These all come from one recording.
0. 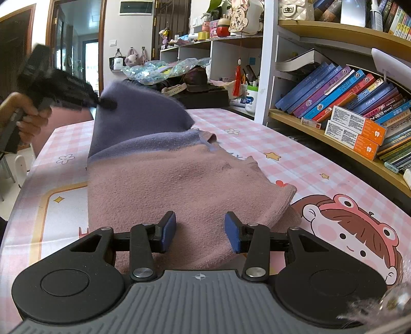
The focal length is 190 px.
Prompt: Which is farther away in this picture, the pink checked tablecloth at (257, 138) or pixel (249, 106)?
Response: Pixel (249, 106)

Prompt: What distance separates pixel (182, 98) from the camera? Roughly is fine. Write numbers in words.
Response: Six hundred thirty-seven millimetres

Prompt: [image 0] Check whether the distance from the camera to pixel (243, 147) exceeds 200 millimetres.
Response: Yes

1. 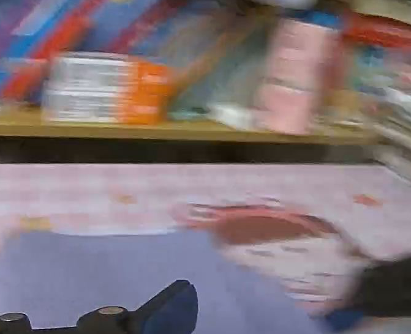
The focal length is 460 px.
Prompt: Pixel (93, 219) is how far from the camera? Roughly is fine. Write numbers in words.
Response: Four hundred twenty-nine millimetres

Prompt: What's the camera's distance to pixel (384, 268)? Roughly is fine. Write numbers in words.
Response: Two hundred seventy-seven millimetres

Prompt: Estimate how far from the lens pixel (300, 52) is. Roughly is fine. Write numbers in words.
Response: Six hundred eleven millimetres

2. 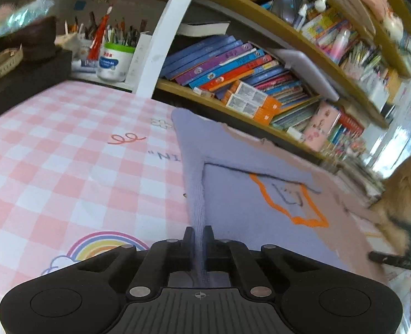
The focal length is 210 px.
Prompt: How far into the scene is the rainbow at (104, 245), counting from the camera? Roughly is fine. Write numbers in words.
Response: One hundred twenty-seven millimetres

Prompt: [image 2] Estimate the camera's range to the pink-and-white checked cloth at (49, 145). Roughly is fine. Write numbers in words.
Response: One hundred eighty-two millimetres

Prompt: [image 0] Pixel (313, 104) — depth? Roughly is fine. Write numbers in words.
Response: Four hundred fifty millimetres

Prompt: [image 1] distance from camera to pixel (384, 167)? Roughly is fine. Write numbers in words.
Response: Seven hundred eleven millimetres

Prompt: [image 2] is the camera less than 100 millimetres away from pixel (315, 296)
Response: Yes

